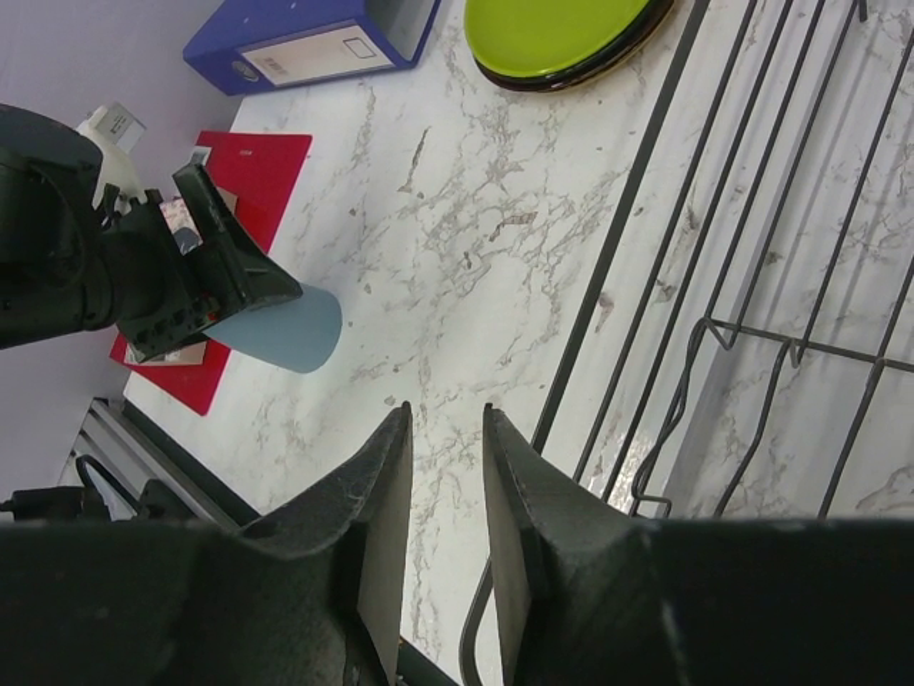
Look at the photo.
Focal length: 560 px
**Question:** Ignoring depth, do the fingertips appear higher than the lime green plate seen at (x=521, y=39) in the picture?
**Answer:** no

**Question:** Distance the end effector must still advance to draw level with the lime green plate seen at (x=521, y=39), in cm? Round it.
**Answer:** 35 cm

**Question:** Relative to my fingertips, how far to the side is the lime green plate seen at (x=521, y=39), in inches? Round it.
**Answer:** right: 2 in

